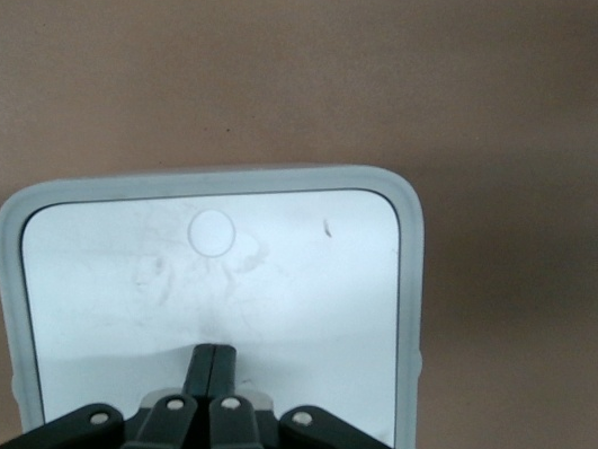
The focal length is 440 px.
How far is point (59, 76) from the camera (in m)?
0.246
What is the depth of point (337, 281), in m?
0.147
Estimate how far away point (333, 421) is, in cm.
11.1
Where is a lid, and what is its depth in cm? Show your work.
Location: (291, 266)
Endpoints: (3, 301), (419, 311)
Span in the image = √((419 − 3)² + (311 − 301)²) = 416 px
Actual span ≈ 14.0 cm
Distance = focal length × actual span / span in the image = 440 × 14.0 / 416 = 14.8 cm
